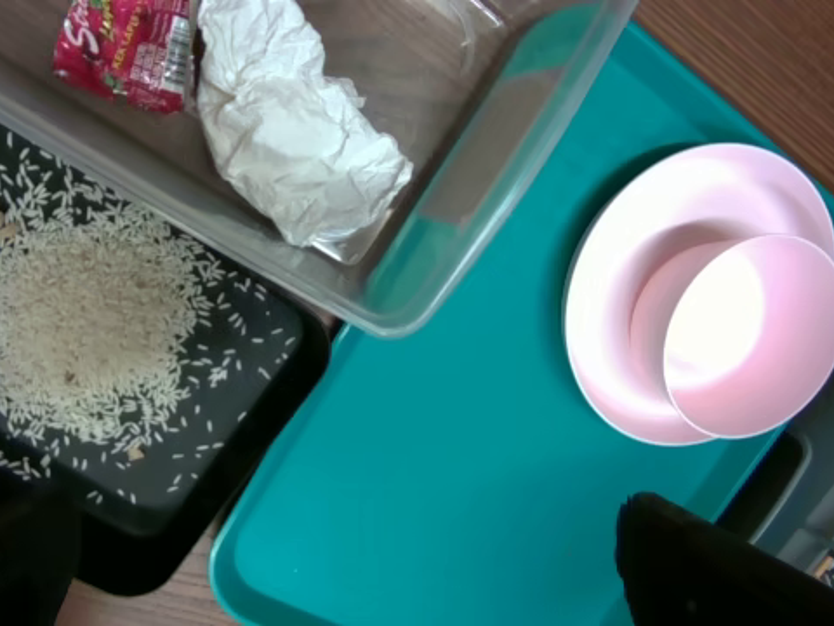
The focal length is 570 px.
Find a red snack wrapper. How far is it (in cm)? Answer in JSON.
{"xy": [124, 46], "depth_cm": 25.8}
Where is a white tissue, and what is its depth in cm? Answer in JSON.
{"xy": [304, 157], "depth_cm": 25.5}
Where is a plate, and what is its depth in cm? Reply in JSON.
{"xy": [721, 192], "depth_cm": 33.8}
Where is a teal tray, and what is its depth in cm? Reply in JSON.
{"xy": [447, 477], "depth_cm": 36.2}
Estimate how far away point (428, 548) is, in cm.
37.2
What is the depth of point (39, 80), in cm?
26.6
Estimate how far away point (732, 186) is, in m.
0.337
